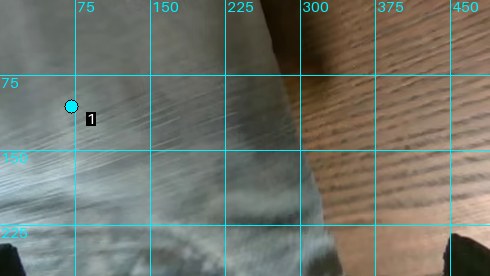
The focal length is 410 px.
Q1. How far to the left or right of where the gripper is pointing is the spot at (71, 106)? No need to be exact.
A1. Left 63 mm.

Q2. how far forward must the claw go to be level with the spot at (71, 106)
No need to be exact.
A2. Approx. 89 mm.

